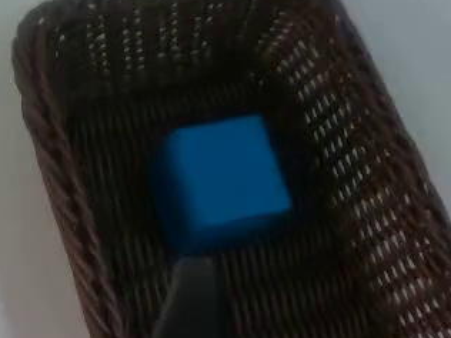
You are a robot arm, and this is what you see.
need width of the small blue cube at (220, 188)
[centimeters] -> 6.5cm
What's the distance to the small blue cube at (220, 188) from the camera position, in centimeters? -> 41.3cm
